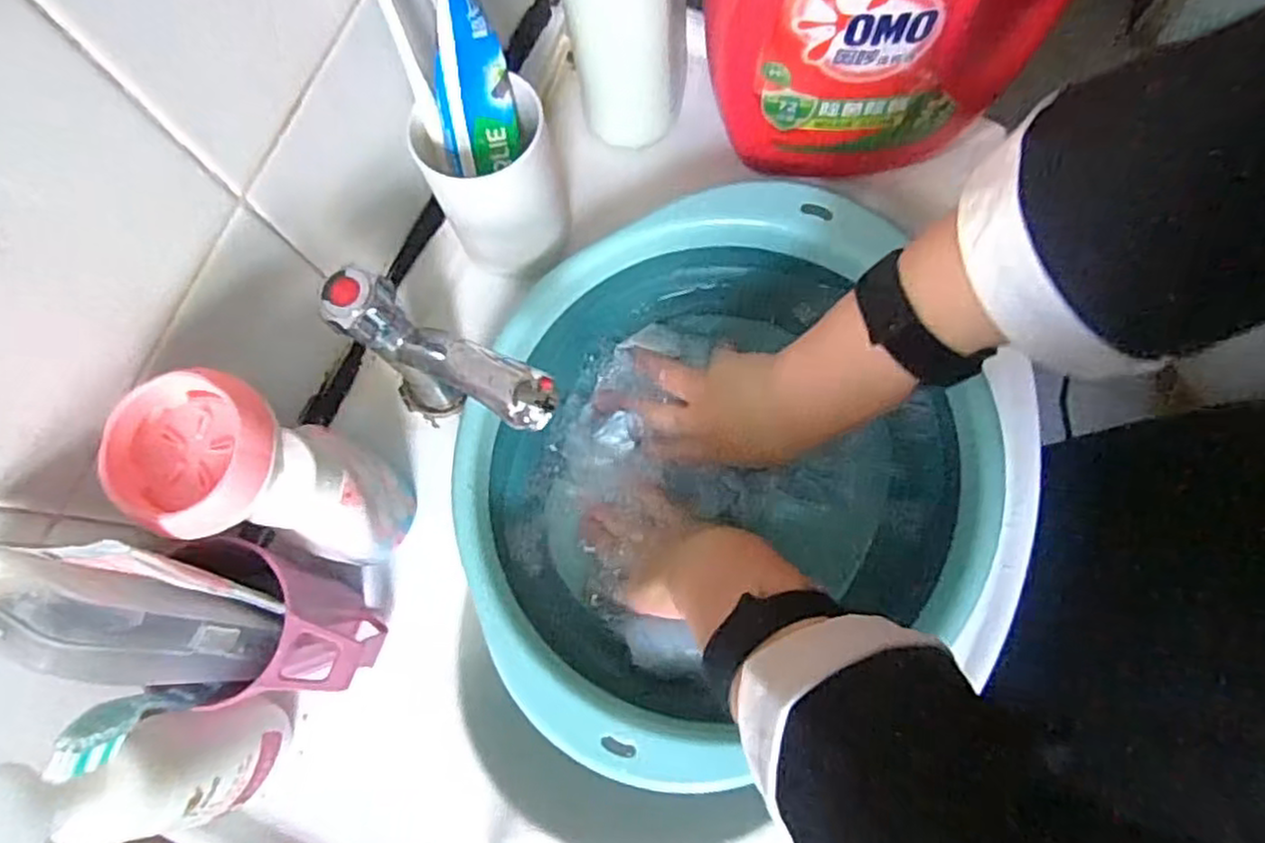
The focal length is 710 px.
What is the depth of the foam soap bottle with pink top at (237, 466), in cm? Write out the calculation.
Opposite edges: (97, 454), (414, 498)
Physical size ≈ 15.7 cm
Size in pixels = √((414 − 97)² + (498 − 454)²) = 320 px
Depth = focal length × physical size / size in pixels = 710 × 15.7 / 320 = 34.8 cm
